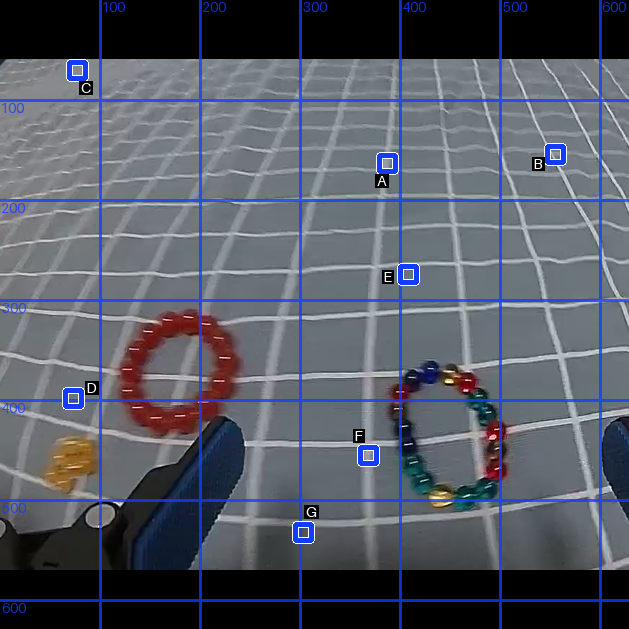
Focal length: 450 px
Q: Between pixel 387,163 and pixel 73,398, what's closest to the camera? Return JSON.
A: {"answer": "pixel 73,398"}
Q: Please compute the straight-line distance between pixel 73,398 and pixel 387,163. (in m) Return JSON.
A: {"answer_m": 0.280}
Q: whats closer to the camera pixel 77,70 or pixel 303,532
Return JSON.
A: {"answer": "pixel 303,532"}
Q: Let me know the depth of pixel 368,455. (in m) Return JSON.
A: {"answer_m": 0.189}
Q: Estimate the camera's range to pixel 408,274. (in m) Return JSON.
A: {"answer_m": 0.253}
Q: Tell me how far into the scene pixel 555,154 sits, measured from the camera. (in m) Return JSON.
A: {"answer_m": 0.331}
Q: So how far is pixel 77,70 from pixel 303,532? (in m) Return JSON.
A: {"answer_m": 0.831}
